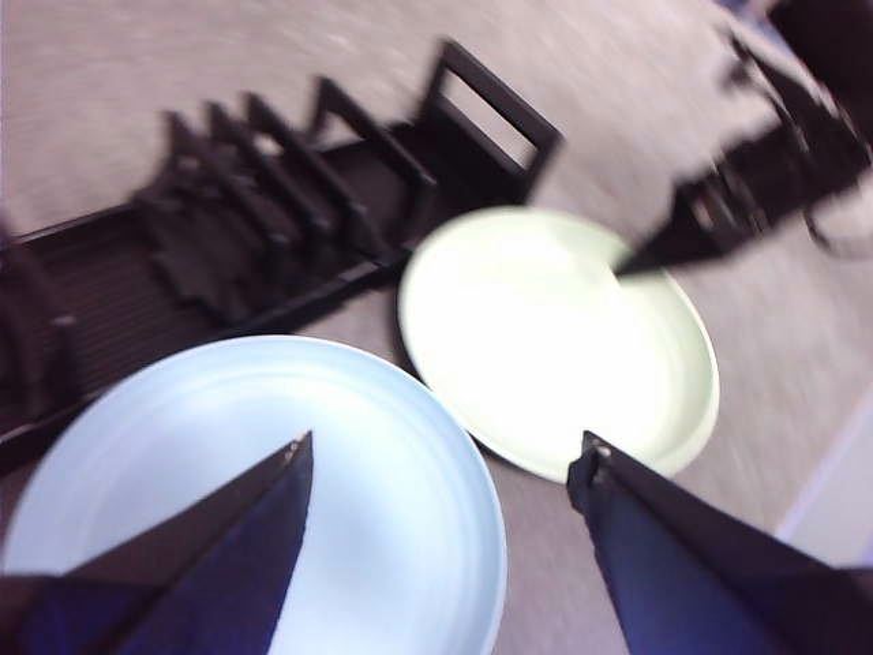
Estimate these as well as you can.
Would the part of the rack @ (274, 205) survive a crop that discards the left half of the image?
no
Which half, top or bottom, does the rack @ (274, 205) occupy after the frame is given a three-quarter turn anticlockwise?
top
